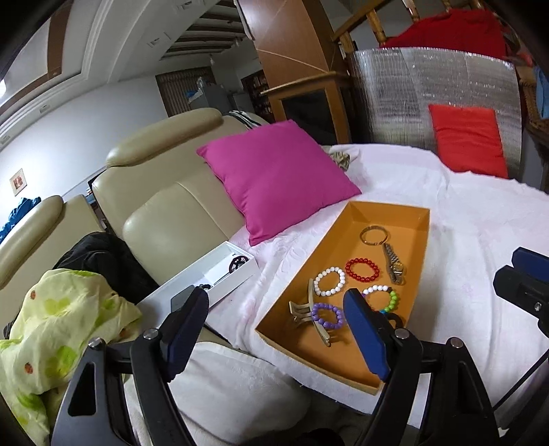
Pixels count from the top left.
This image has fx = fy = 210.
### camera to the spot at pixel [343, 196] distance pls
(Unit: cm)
63.1 cm

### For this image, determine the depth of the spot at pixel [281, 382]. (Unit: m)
0.311 m

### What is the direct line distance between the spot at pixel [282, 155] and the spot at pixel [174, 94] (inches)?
181.9 in

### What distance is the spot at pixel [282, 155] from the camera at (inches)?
23.2 in

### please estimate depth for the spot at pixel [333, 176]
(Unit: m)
0.626 m

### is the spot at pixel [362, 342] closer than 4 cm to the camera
nope

